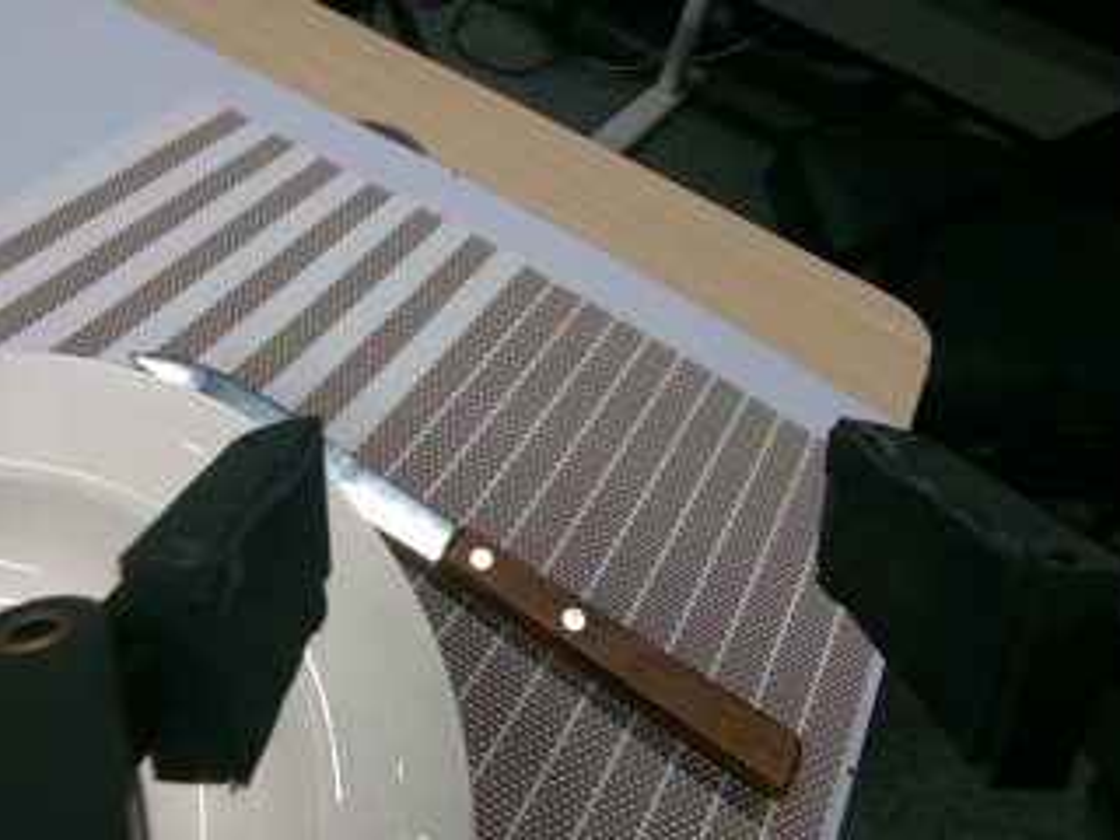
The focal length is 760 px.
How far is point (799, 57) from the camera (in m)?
1.554
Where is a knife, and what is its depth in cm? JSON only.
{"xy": [750, 743], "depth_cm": 17.7}
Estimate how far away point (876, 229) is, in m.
0.728
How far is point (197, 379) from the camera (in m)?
0.218
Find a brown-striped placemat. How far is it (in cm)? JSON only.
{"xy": [204, 250], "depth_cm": 24.9}
